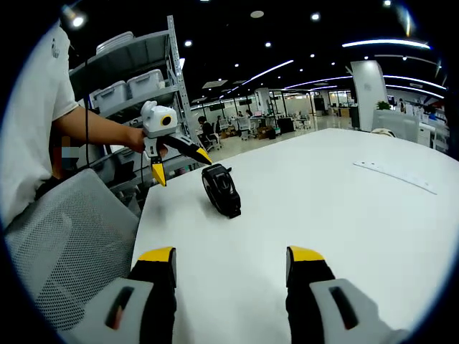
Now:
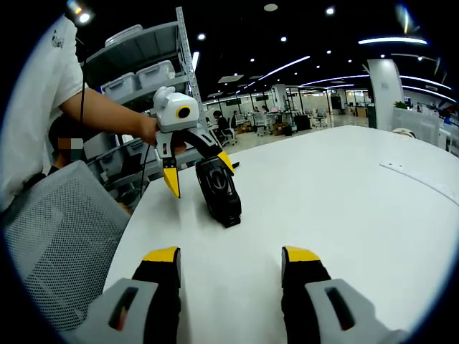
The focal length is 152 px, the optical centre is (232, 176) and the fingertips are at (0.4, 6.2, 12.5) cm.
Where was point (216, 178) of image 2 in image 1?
[222, 181]
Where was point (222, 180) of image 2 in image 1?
[226, 182]
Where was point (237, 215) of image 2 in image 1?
[238, 208]
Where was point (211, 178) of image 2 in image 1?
[218, 181]
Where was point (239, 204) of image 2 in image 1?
[239, 200]
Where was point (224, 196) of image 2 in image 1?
[227, 195]
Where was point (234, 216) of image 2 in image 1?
[236, 208]
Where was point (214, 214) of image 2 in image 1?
[220, 209]
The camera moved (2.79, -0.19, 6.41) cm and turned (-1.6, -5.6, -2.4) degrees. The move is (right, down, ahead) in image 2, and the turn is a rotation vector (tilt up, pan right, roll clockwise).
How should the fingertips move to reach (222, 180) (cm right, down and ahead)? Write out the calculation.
Match in image 1: (226, 182)
Lens distortion: small
With the camera's turn undone = (226, 182) rotated by (1.6, 5.6, 2.4) degrees = (241, 178)
Shift in x = 241 − 222 = 19 px
Pixels from centre = 241 − 232 = 9 px
Depth = (focal length × move right − pixels from centre × move ahead) ÷ shift = (152 × 2.79 − 9 × 6.41) ÷ 19 = (424.08 − 57.69) ÷ 19 = 366.39 ÷ 19 = 19.3 cm
Right of the camera = (x − centre x) × depth ÷ focal length = (222 − 232) × 19.3 ÷ 152 = -1.3 cm
Down from the camera = (y − centre y) × depth ÷ focal length = (180 − 176) × 19.3 ÷ 152 = 0.5 cm
From the fingertips = (right, down, depth) − fingertips = (-1.3, 0.5, 19.3) − (0.4, 6.2, 12.5) = (-1.7, -5.7, 6.8) cm
Would closing now pinch that exact spot? no
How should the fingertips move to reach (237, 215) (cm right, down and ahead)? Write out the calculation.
Match in image 1: (238, 208)
Lens distortion: small
With the camera's turn undone = (238, 208) rotated by (1.6, 5.6, 2.4) degrees = (252, 204)
Shift in x = 252 − 237 = 15 px
Pixels from centre = 252 − 232 = 20 px
Depth = (focal length × move right − pixels from centre × move ahead) ÷ shift = (152 × 2.79 − 20 × 6.41) ÷ 15 = (424.08 − 128.2) ÷ 15 = 295.88 ÷ 15 = 19.7 cm
Right of the camera ≈ 0.7 cm
Down from the camera ≈ 5.2 cm
From the fingertips = (right, down, depth) − fingertips = (0.7, 5.2, 19.7) − (0.4, 6.2, 12.5) = (0.3, -1.0, 7.2) cm
Would closing now pinch that exact spot? no
